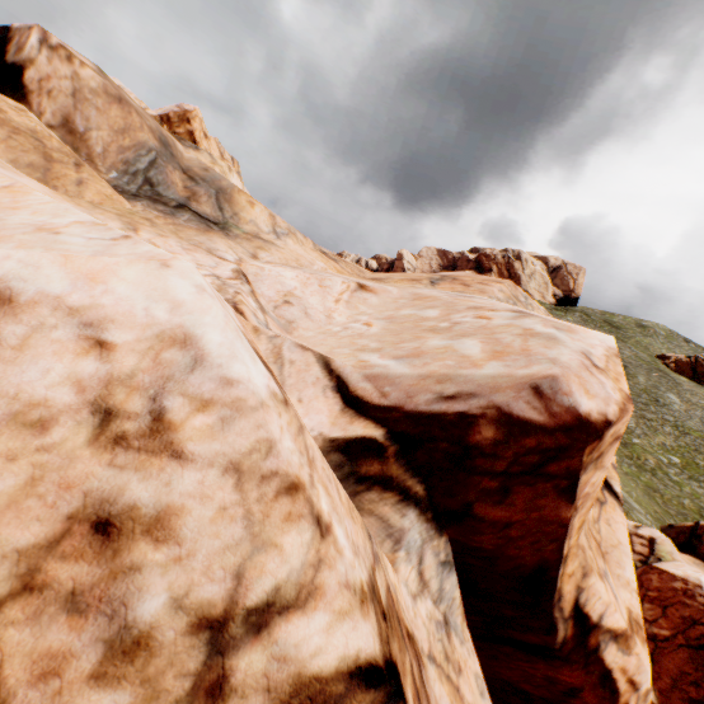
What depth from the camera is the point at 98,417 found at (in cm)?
299

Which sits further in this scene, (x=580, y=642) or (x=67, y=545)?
(x=580, y=642)

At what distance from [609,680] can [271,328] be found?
9036 mm

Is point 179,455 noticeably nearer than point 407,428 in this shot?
Yes

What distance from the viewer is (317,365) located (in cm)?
649

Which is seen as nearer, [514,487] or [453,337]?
[514,487]

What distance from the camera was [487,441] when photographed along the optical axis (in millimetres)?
5788

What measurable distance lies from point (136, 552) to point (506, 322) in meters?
7.29

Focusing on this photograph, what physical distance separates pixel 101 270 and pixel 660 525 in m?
36.5

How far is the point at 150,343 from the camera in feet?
11.1

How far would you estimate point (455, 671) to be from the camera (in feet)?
16.6

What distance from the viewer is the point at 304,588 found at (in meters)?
3.17

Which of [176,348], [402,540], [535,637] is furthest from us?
[535,637]

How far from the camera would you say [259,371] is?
3966 millimetres

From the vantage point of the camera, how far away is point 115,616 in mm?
2618

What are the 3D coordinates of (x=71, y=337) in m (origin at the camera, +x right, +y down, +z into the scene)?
(-2.17, -0.11, 3.13)

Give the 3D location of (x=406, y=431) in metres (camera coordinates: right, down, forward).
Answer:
(0.80, 1.19, 6.05)

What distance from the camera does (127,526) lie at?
2816 mm

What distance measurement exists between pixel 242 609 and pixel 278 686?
0.59 meters

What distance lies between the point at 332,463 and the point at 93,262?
3.84m

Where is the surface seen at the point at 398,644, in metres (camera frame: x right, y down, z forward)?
(0.45, 2.89, 3.95)

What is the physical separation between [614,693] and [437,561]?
5370mm

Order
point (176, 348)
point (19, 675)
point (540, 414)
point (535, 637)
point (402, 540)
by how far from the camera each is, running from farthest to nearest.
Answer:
point (535, 637)
point (540, 414)
point (402, 540)
point (176, 348)
point (19, 675)
